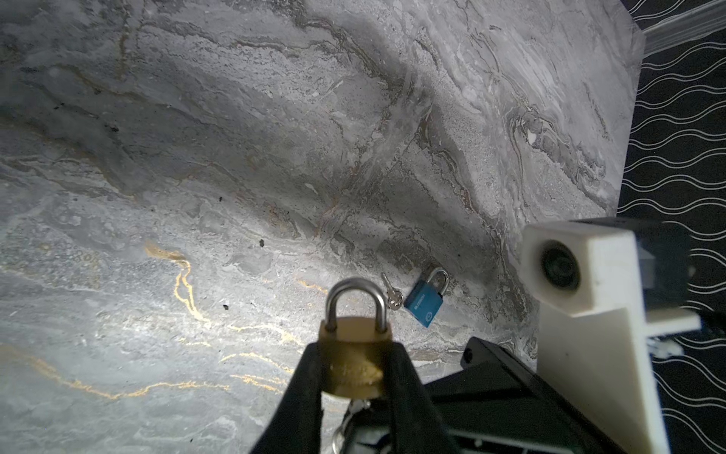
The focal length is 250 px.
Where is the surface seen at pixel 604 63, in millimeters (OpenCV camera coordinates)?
(435, -243, 444)

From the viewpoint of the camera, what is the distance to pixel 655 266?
3.57 inches

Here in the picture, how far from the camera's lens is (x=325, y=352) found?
0.269 ft

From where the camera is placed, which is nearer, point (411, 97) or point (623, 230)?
point (623, 230)

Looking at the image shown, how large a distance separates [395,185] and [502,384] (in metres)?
0.185

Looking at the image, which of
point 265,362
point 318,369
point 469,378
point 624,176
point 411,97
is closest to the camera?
point 318,369

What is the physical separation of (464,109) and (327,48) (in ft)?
0.576

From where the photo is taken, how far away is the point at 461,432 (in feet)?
0.306

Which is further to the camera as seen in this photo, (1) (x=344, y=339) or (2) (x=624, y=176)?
(2) (x=624, y=176)

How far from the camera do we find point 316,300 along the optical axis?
237 mm

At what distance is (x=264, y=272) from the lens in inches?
8.51

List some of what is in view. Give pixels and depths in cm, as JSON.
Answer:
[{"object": "thin silver key", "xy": [357, 403], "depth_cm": 6.5}, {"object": "brass padlock", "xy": [356, 353], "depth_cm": 8.2}, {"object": "blue padlock", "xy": [427, 300], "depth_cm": 27.5}, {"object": "marble table", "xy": [197, 196], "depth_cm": 19.3}]

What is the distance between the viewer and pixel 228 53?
0.197m

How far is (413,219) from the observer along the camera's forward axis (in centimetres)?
28.0

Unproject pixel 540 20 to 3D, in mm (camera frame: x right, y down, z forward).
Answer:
(265, -257, 362)

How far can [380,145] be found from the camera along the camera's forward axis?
0.258 m

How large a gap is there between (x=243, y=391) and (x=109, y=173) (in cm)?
18.4

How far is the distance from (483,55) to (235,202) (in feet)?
1.080
